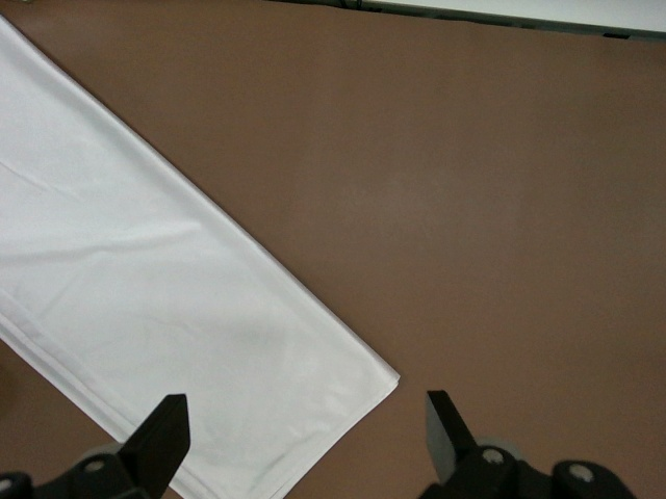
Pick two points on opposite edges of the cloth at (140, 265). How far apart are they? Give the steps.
Physical span ≈ 36.1 cm
Edges: (42, 375), (203, 195)
Span in the image = √((203 - 42)² + (375 - 195)²) = 241 px
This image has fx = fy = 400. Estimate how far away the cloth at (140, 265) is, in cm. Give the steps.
Distance = focal length · physical span / span in the image = 400 · 36.1 / 241 = 59.9 cm
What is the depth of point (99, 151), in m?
0.58
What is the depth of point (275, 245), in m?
0.58
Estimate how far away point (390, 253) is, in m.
0.58
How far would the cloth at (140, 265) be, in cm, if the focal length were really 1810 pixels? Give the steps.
Distance = focal length · physical span / span in the image = 1810 · 36.1 / 241 = 271.1 cm
